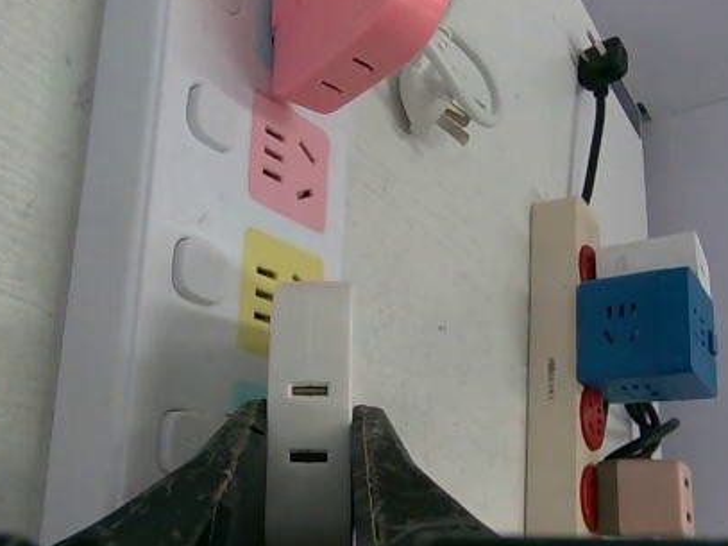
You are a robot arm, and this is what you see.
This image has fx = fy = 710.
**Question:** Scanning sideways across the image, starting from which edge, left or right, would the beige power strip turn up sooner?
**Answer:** right

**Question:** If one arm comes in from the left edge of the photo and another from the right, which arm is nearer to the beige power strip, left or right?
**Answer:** right

